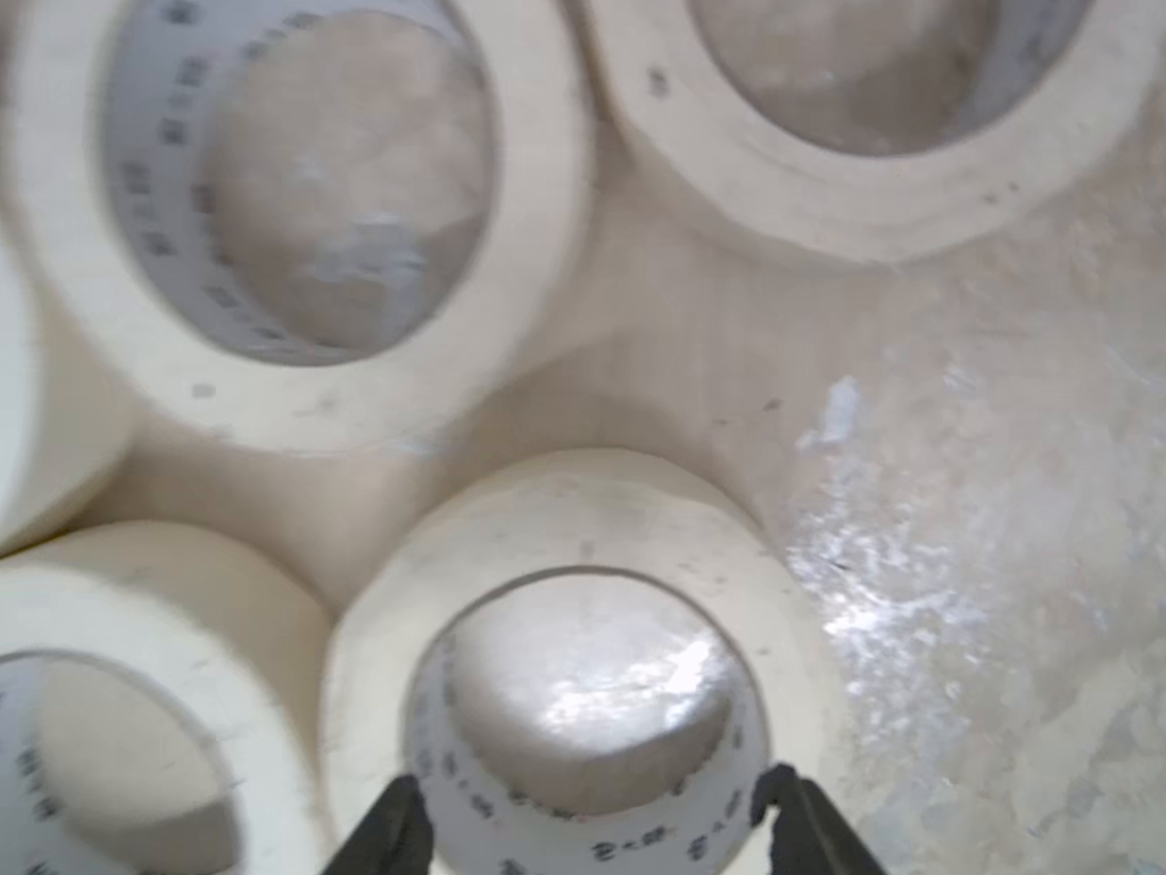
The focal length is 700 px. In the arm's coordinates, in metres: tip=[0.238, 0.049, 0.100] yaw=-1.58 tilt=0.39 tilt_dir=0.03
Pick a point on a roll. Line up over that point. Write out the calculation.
Roll: pixel (9, 445)
Where the gripper would land: (611, 605)
Error right in the picture: about -0.129 m
Error up in the picture: about 0.043 m
Picture right, in the arm's axes = (cos(yaw), sin(yaw)) = (cos(-1.58), sin(-1.58)) = (-0.009, -1.000)
Picture up, in the arm's axes = (-sin(yaw), cos(yaw)) = (1.000, -0.009)
Move = error right * picture right + error up * picture up = -0.129 * (-0.009, -1.000) + 0.043 * (1.000, -0.009) = (0.044, 0.129) m
Goal = tip + move = (0.238, 0.049) + (0.044, 0.129) = (0.282, 0.178) m
Length of the move = sqrt(0.044^2 + 0.129^2) = 0.136 m
Lined up before moving (within 0.02 m)? 0.136 >= 0.02, so no
